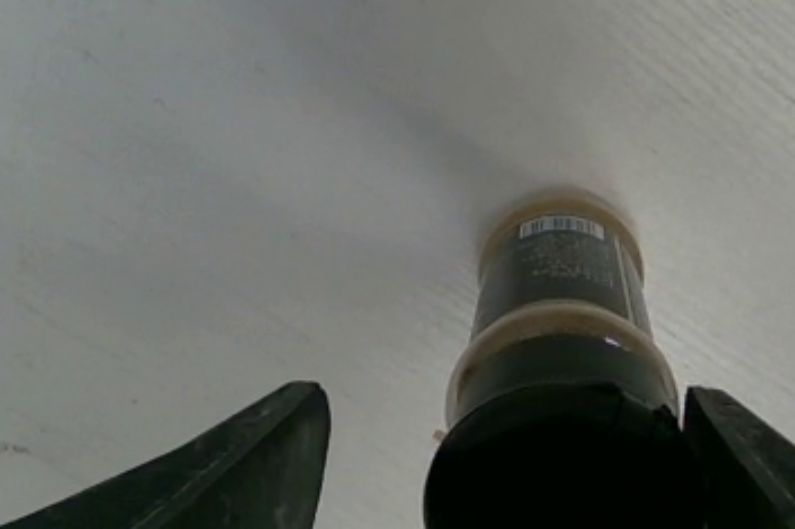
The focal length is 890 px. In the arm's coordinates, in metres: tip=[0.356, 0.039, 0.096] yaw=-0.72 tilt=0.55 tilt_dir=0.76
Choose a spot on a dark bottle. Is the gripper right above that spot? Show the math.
Dark bottle: at (555, 298)
Where the gripper would land: (500, 404)
Gap right in the image ≈ 0.011 m
Gap up in the image ≈ 0.013 m
Image right, in the arm's axes = (cos(yaw), sin(yaw)) = (cos(-0.72), sin(-0.72)) = (0.752, -0.659)
Image up, in the arm's axes = (-sin(yaw), cos(yaw)) = (0.659, 0.752)
Move = gap right · image right + gap up · image up = 0.011 · (0.752, -0.659) + 0.013 · (0.659, 0.752) = (0.017, 0.003) m
Target = tip + move = (0.356, 0.039) + (0.017, 0.003) = (0.373, 0.042) m
Distance to move = √(0.017² + 0.003²) = 0.017 m
Lined up (within 0.02 m)? 0.017 < 0.02, so yes
